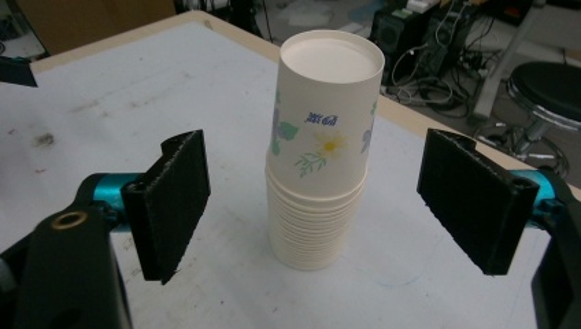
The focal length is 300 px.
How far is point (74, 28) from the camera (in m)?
1.580
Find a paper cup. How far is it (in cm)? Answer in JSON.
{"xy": [332, 62], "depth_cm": 15.5}
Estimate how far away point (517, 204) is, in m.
0.068
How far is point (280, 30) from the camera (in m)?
2.151
